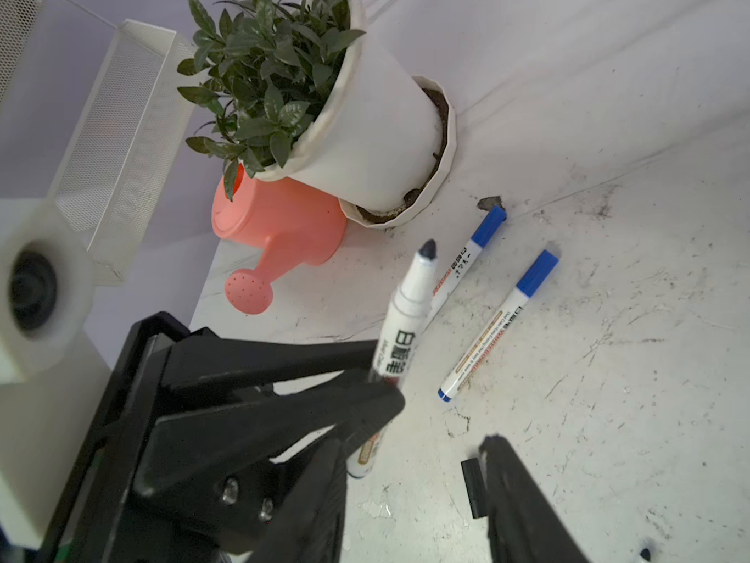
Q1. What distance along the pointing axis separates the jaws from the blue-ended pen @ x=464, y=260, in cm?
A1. 21.4 centimetres

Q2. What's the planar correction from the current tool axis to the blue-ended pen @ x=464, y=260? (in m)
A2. 0.044 metres to the right / 0.060 metres down

